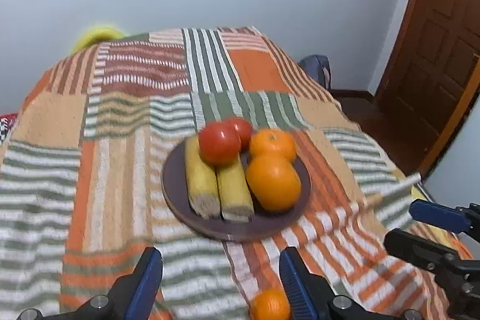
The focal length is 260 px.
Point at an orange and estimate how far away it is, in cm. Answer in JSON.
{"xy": [273, 179], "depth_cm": 26.8}
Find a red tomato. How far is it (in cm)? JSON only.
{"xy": [220, 143], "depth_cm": 28.1}
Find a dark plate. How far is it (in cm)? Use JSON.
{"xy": [266, 224], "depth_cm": 28.7}
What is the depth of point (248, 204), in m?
0.275
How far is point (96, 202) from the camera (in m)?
0.297
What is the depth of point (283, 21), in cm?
126.1
